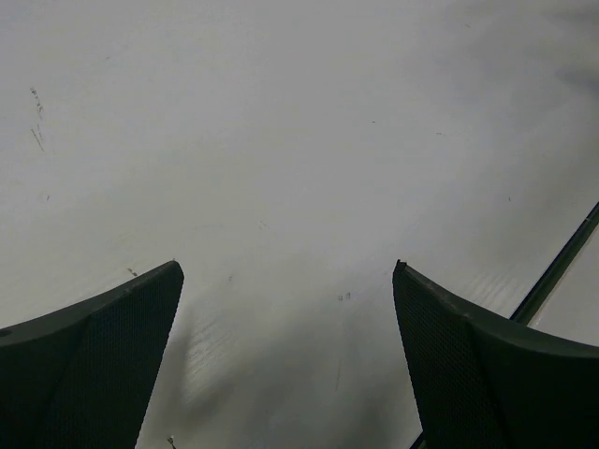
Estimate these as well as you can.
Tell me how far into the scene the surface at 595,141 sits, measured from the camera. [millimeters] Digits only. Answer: 330
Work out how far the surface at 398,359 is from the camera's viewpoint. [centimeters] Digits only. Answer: 21.0
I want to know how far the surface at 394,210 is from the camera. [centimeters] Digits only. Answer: 24.8
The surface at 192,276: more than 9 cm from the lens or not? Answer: Yes
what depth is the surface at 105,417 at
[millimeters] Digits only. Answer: 92
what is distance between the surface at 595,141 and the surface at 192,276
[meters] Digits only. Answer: 0.367
